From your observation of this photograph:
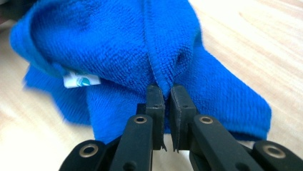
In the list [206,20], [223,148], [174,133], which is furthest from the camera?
[206,20]

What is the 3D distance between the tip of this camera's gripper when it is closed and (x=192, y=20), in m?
0.06

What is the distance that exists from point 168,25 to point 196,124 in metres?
0.07

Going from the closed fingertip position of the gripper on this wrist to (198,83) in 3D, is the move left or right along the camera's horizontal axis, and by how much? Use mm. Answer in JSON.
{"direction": "right", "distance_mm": 24}

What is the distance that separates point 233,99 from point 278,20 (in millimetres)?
117

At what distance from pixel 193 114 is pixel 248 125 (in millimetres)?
43

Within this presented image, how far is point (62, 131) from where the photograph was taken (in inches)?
4.68

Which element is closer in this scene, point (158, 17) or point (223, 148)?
point (223, 148)

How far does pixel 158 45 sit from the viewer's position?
9.9 centimetres

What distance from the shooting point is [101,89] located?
0.11 metres

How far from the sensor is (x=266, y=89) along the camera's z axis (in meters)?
0.12

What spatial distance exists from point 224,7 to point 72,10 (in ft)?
0.49

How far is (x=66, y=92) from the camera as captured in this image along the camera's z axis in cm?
11.6

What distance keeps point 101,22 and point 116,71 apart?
3.8 centimetres

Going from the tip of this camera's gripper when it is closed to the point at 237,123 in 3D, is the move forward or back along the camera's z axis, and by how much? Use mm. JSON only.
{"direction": "back", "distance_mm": 20}

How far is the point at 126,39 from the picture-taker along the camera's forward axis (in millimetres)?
100

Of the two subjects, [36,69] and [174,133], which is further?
[36,69]

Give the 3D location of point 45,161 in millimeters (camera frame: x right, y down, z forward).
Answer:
(-76, 55, 110)

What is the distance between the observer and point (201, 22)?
15.9 centimetres

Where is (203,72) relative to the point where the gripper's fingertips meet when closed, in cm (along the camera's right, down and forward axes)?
(2.9, -1.6, 0.0)

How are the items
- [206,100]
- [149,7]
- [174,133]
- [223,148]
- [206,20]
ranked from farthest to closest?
1. [206,20]
2. [149,7]
3. [206,100]
4. [174,133]
5. [223,148]

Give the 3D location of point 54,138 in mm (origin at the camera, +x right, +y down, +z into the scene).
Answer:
(-73, 41, 117)

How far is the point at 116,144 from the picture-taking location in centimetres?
6.1

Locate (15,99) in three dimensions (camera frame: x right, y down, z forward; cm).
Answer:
(-11.9, 1.2, 13.5)

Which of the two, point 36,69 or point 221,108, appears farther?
point 36,69

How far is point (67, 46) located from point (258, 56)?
15.1 centimetres

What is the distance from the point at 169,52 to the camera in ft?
0.32
